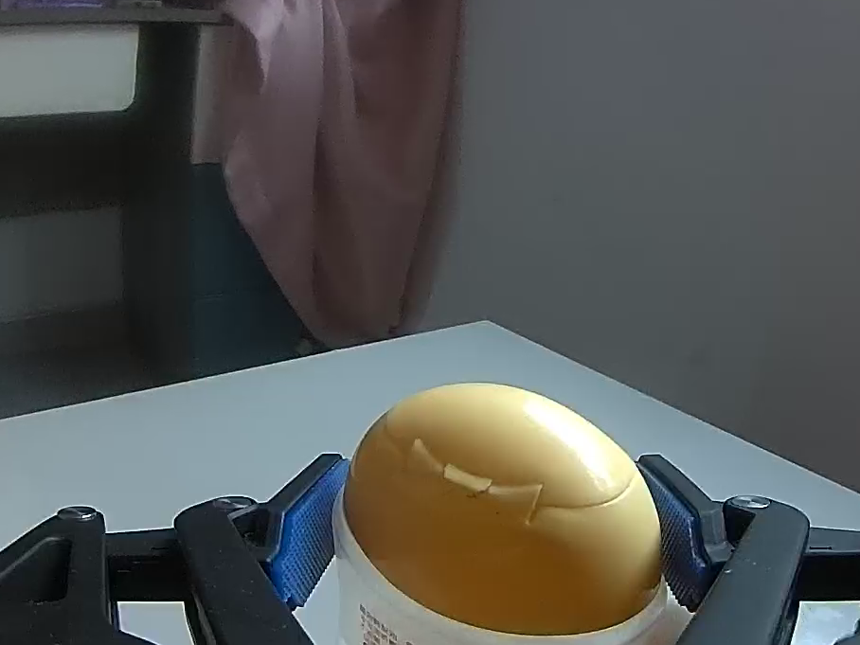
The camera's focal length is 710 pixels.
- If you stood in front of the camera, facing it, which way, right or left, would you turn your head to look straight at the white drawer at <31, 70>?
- right
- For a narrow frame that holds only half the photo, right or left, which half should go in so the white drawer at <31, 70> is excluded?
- right
